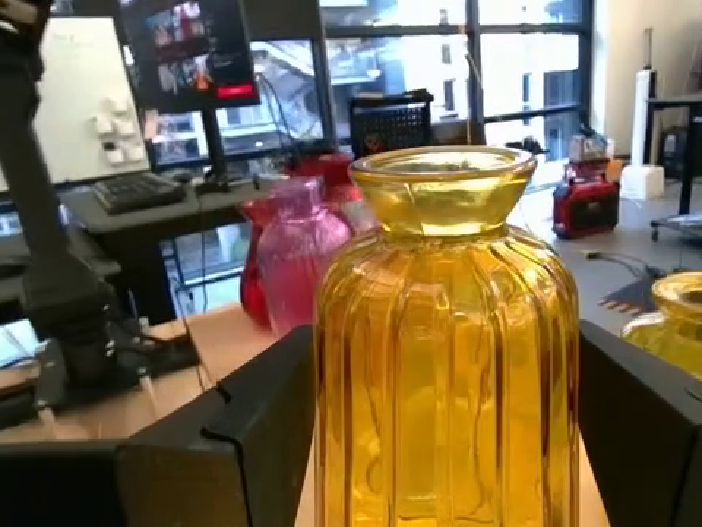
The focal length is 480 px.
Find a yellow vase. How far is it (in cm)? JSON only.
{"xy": [446, 328], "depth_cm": 7.9}
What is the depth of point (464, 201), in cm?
8.2
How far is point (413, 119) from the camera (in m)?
2.647
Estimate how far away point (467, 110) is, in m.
4.044
